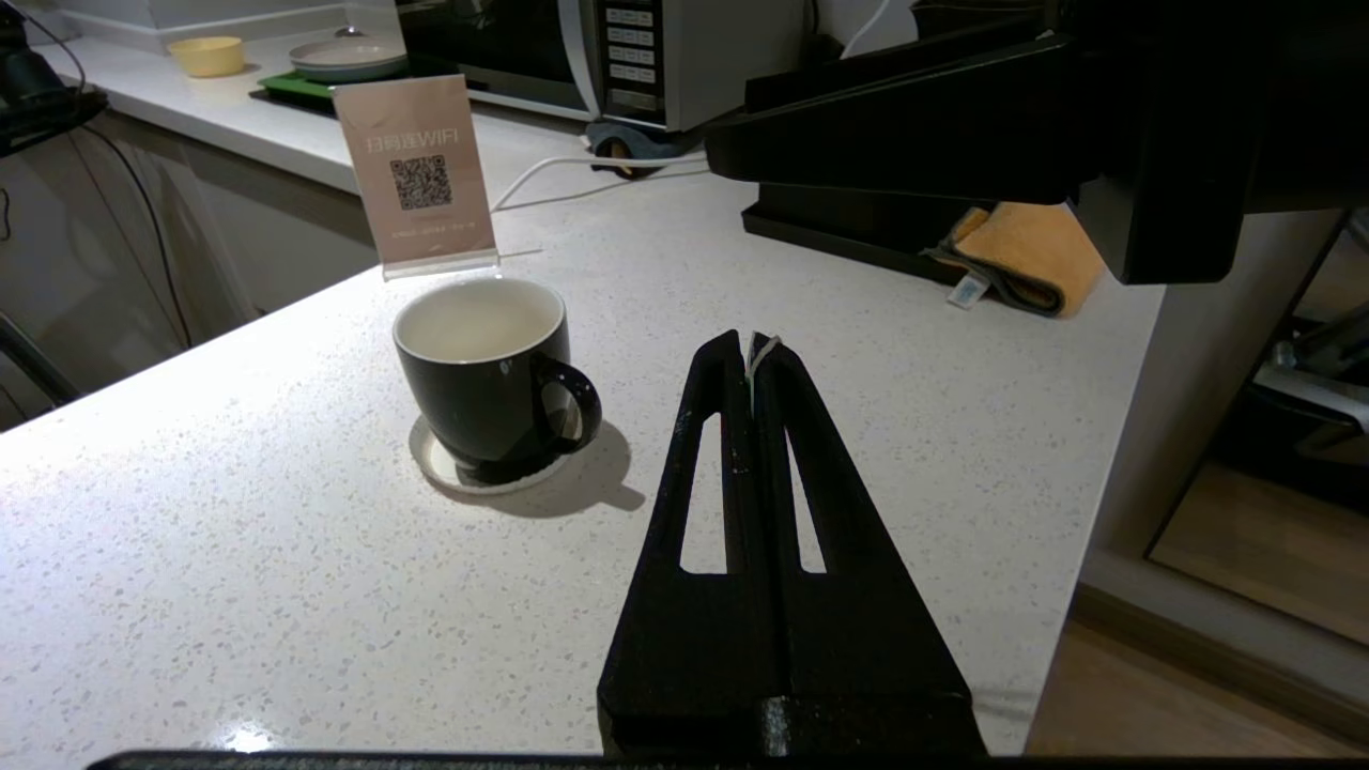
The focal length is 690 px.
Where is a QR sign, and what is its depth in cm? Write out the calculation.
Location: (420, 172)
Edge pixels: (395, 186), (448, 178)
Apparent size = √((448 − 395)² + (186 − 178)²) = 54 px
Physical size ≈ 4.3 cm
Distance = focal length × physical size / apparent size = 690 × 4.3 / 54 = 54.9 cm
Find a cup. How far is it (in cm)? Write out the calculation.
Location: (482, 335)
Edge pixels: (464, 281), (533, 473)
Apparent size = √((533 − 464)² + (473 − 281)²) = 204 px
Physical size ≈ 11.9 cm
Distance = focal length × physical size / apparent size = 690 × 11.9 / 204 = 40.2 cm
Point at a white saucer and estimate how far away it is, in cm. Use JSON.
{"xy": [449, 474], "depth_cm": 41.5}
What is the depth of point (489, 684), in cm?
31.2
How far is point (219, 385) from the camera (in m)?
0.483
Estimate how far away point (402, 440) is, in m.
0.439
